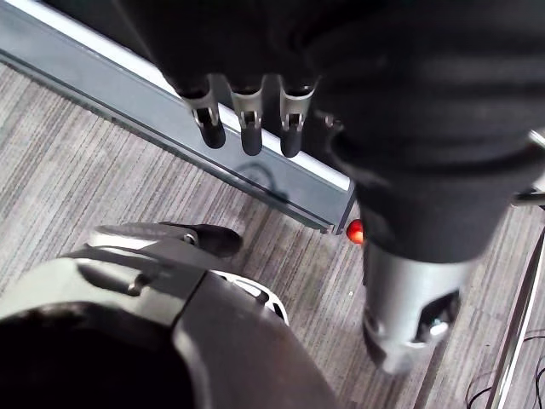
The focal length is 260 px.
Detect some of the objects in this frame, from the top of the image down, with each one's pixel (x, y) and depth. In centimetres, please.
grey metal beam: [305, 189], 46.5 cm
red ball: [354, 232], 60.2 cm
metal pole: [521, 314], 53.3 cm

